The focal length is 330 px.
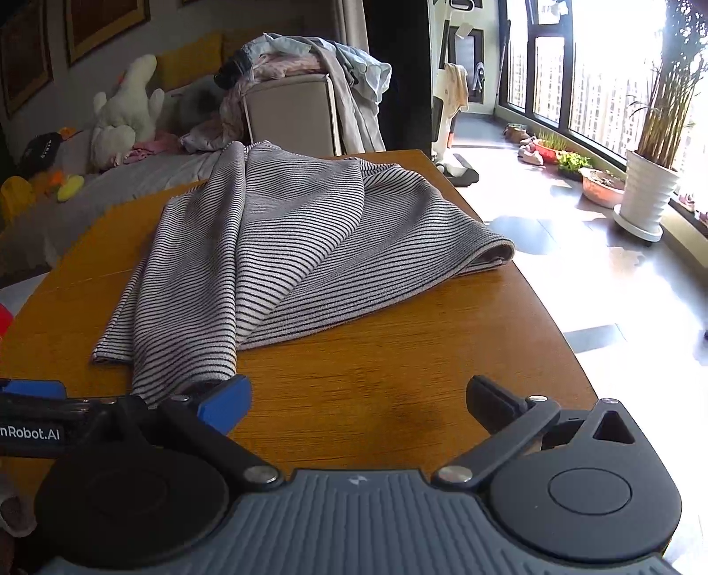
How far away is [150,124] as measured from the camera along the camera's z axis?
112.9 centimetres

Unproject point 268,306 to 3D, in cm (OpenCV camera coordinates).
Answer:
(-5.4, 0.3, 19.6)

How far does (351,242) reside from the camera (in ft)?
0.873

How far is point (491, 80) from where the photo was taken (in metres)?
3.034

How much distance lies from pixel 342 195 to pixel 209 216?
0.125m

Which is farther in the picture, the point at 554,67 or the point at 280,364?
the point at 554,67

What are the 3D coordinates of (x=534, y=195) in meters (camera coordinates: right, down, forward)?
(0.995, -0.595, 1.606)

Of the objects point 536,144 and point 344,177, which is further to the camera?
point 536,144

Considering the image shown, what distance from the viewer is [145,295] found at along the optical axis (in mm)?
208

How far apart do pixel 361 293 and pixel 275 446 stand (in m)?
0.114

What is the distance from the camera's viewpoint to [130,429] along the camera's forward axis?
0.065 metres

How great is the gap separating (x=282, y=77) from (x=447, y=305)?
0.851m

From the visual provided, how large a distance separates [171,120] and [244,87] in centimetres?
71.3

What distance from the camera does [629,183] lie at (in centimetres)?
114.8

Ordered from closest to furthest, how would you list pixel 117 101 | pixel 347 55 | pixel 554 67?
1. pixel 347 55
2. pixel 117 101
3. pixel 554 67

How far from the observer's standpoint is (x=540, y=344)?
0.186m

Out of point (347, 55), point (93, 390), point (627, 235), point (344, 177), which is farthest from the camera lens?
point (627, 235)

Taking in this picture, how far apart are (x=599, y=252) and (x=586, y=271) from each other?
0.214 meters

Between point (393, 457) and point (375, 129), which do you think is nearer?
point (393, 457)

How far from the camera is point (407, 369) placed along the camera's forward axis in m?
0.182

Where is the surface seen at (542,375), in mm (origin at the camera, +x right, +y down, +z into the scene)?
(108, 44, 168)

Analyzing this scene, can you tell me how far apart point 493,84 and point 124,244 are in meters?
4.155

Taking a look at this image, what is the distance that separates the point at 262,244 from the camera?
21.5cm
